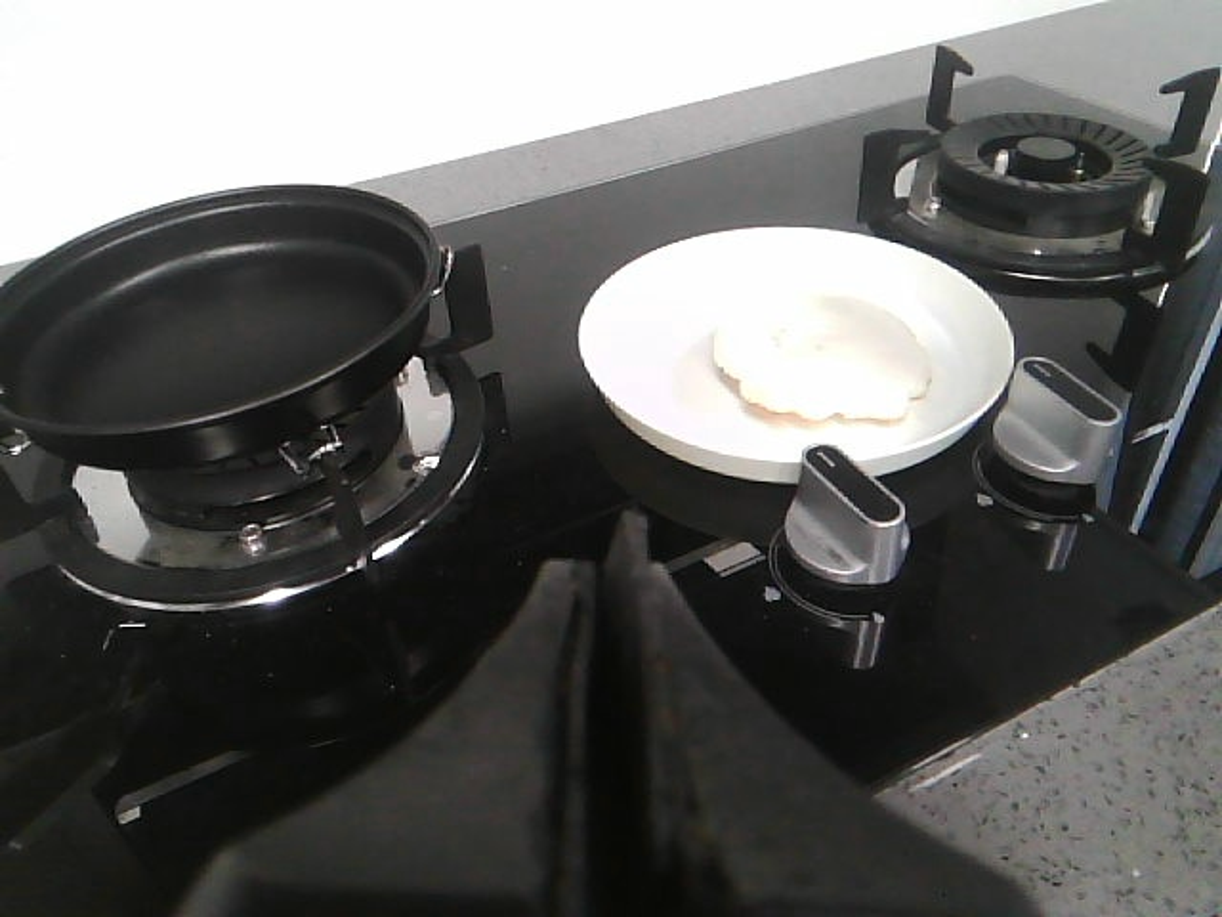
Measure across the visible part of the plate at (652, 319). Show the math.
Physical size: about 17.6 cm
Edges: (581, 355), (1012, 355)
Apparent size = 1012 - 581 = 431 px
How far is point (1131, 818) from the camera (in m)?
0.259
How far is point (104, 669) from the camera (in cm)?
31.6
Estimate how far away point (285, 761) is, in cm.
28.5
